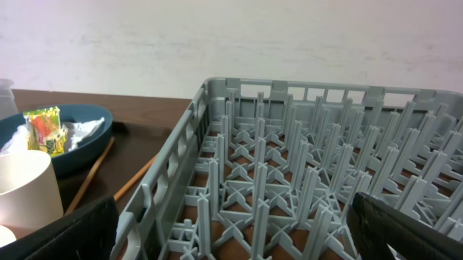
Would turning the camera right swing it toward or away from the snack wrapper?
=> away from
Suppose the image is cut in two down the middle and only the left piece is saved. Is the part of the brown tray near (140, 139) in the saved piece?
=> yes
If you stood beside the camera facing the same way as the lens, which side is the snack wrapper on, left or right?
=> left
